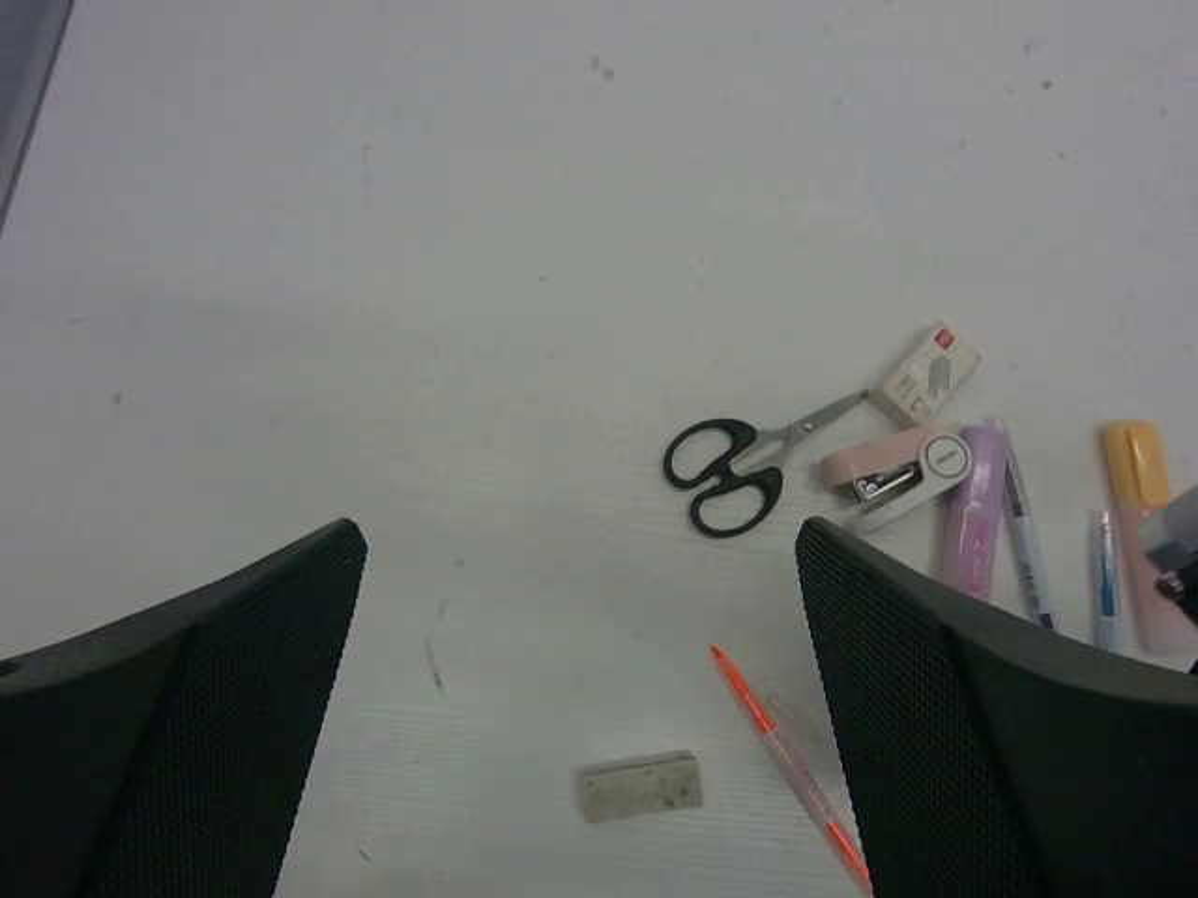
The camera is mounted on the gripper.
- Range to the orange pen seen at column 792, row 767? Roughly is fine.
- approx. 0.34m
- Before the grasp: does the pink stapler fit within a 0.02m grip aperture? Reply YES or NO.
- NO
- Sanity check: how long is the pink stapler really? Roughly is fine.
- approx. 0.06m
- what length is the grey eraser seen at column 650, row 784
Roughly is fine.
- approx. 0.05m
